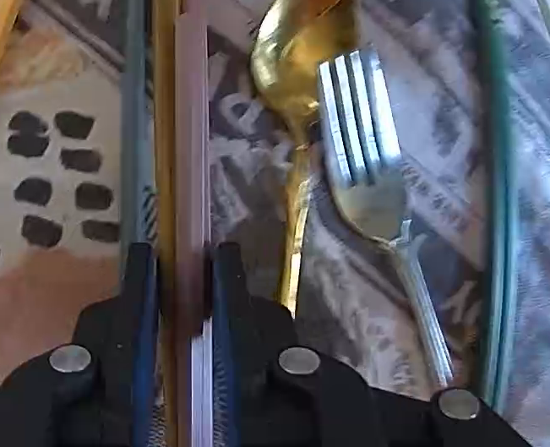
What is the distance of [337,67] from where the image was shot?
145 mm

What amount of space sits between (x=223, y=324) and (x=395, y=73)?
0.107 metres

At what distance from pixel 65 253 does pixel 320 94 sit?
84 mm

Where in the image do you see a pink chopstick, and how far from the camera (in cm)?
(192, 111), 12.4 cm

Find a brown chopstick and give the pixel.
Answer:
(162, 60)

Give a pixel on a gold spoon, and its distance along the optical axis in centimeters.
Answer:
(302,60), 14.2 centimeters

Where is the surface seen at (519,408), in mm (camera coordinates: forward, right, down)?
(176, 95, 74)

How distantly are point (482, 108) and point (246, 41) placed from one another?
0.090 meters

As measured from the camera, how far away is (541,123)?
7.31 inches

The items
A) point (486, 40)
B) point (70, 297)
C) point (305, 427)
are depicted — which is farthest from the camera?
point (486, 40)

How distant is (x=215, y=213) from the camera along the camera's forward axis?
5.57 inches

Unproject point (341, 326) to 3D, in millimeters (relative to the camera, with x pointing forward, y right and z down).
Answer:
(153, 20, 31)

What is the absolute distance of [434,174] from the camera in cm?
16.6

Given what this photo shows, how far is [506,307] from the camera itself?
0.172 meters

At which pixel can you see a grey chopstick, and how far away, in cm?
(137, 94), 13.6 cm

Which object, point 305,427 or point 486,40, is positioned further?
point 486,40

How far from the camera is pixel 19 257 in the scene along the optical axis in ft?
0.413

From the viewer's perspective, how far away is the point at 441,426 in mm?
72

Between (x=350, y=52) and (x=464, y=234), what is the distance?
73 millimetres

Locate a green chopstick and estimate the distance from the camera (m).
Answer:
(500, 195), 0.175 m

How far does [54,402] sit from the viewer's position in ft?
0.230

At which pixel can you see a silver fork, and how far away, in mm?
(365, 153), 155 mm
